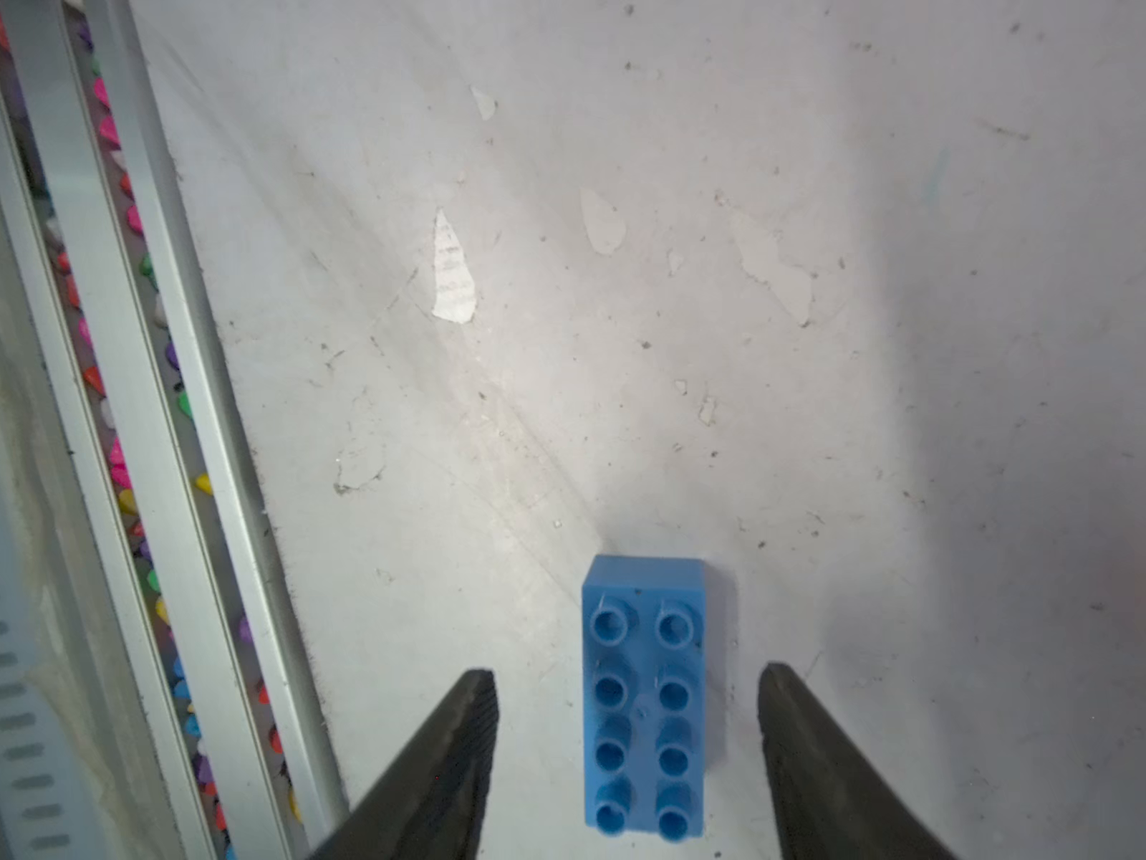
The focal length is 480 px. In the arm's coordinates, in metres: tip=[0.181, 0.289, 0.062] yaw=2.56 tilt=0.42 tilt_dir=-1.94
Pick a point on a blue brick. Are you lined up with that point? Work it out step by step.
Blue brick: pixel (642, 595)
Spot straight below the gripper: (636, 626)
Offset right in the image ~ 0.002 m
Offset up in the image ~ 0.008 m
Image right, in the arm's axes = (cos(yaw), sin(yaw)) = (cos(2.56), sin(2.56)) = (-0.836, 0.549)
Image up, in the arm's axes = (-sin(yaw), cos(yaw)) = (-0.549, -0.836)
Move = offset right * image right + offset up * image up = 0.002 * (-0.836, 0.549) + 0.008 * (-0.549, -0.836) = (-0.006, -0.006) m
New position = tip + move = (0.181, 0.289) + (-0.006, -0.006) = (0.175, 0.283) m
Distance to move = sqrt((-0.006)**2 + (-0.006)**2) = 0.008 m
Lined up (within 0.02 m)? 0.008 < 0.02, so yes
